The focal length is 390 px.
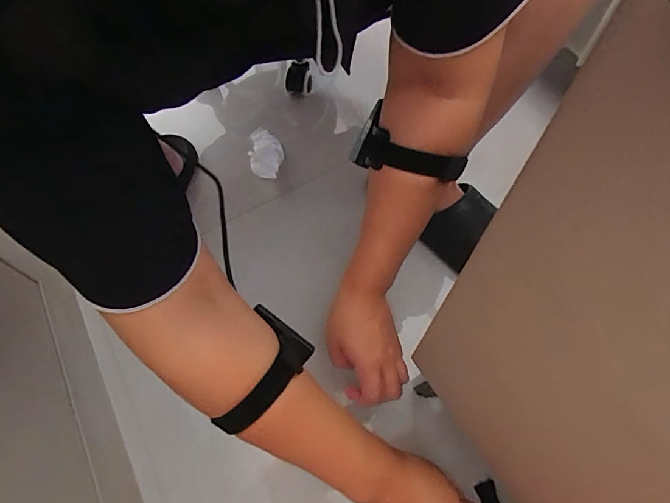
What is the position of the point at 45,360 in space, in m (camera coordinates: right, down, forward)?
(-0.303, 0.114, 0.413)

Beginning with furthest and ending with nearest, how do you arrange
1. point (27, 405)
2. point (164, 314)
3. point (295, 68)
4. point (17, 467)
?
point (295, 68), point (27, 405), point (17, 467), point (164, 314)

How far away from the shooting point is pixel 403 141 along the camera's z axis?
0.335 meters

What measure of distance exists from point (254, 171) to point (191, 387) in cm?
45.8

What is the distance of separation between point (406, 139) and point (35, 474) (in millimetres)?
412

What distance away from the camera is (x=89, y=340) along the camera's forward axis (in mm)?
530

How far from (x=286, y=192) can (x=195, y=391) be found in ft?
1.437

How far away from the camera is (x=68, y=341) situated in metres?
0.473

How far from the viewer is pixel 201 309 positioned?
0.269m

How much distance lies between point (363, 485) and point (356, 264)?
19.4 centimetres

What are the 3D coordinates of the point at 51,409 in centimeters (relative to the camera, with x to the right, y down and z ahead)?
(-26.9, 14.9, 37.3)

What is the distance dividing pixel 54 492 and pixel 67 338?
193 millimetres

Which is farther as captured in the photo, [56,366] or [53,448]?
[56,366]

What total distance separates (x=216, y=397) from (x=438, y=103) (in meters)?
0.272

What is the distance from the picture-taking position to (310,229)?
25.15 inches

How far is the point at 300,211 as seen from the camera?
2.133 feet

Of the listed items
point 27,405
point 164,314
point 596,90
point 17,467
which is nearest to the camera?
point 596,90

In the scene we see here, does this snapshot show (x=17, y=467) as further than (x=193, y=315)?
Yes

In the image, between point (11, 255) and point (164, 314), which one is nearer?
point (164, 314)

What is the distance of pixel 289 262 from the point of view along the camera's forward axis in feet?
2.026

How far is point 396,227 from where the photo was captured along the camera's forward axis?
1.207 ft

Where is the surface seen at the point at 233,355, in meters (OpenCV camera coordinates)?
(-0.070, 0.072, 0.275)

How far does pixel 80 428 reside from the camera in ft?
1.317
